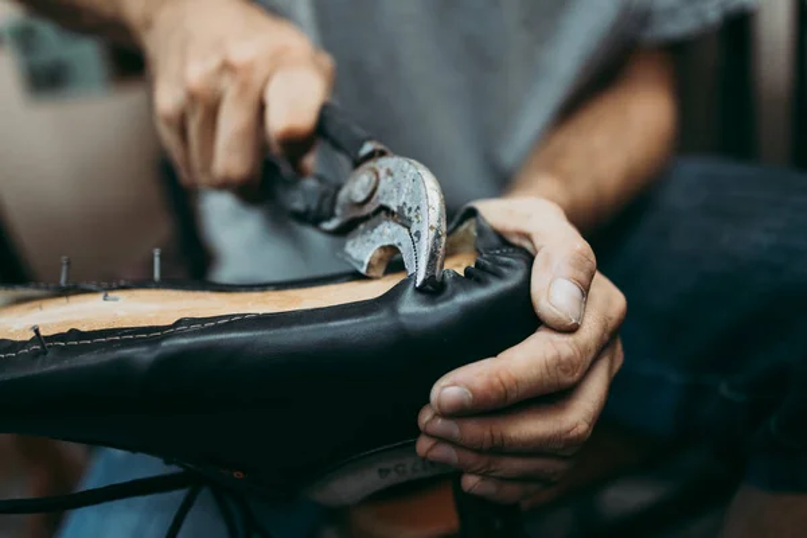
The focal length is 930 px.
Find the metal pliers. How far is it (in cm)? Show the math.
Position in the image: (374, 205)
Endpoints: (316, 129), (441, 271)
Apparent span = sqrt((441 - 316)^2 + (271 - 129)^2) = 189 px
True span: about 8.3 cm
Distance from the camera = focal length * true span / apparent span = 930 * 8.3 / 189 = 40.8 cm
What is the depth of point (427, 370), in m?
0.351
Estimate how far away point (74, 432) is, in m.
0.352
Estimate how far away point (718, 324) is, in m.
0.558
